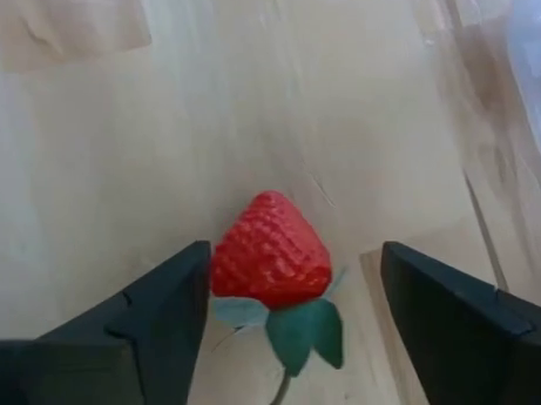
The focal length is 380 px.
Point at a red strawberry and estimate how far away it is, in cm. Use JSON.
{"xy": [270, 264], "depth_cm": 9.8}
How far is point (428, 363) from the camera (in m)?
0.08
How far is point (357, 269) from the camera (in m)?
0.13
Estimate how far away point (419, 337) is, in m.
0.09
